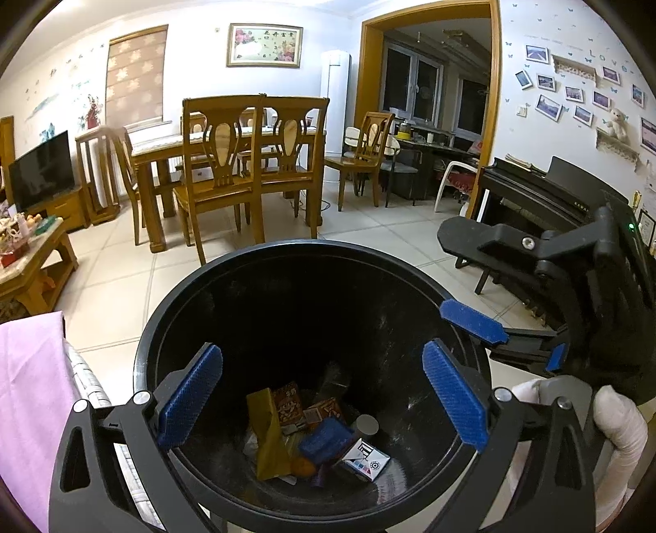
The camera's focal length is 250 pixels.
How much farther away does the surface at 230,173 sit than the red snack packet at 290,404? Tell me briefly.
0.96 m, approximately.
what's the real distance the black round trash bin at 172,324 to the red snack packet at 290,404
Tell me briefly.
approx 0.24 m
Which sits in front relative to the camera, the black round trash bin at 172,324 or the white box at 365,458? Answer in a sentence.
The black round trash bin sits closer.
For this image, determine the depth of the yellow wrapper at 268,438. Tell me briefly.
Depth: 0.30 m.
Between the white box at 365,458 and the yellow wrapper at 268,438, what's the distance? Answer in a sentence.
It's about 0.14 m.
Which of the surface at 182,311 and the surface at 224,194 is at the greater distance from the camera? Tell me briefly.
The surface at 224,194, by depth.
